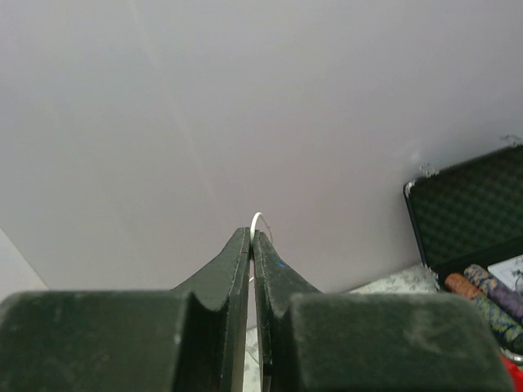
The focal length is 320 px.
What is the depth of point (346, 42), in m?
0.562
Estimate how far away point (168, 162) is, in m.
0.587
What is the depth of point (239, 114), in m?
0.577
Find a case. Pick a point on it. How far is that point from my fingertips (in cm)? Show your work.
Where the fingertips would meet: at (252, 237), depth ≈ 14.9 cm
Case: at (466, 207), depth ≈ 66.5 cm
Forward = object depth − fingertip depth = 66.5 − 14.9 = 51.6 cm
Right of the fingertips ≈ 44.4 cm
Down from the fingertips ≈ 0.1 cm
Total distance = √(forward² + right² + down²) = √(51.6² + 44.4² + 0.1²) = 68.1 cm
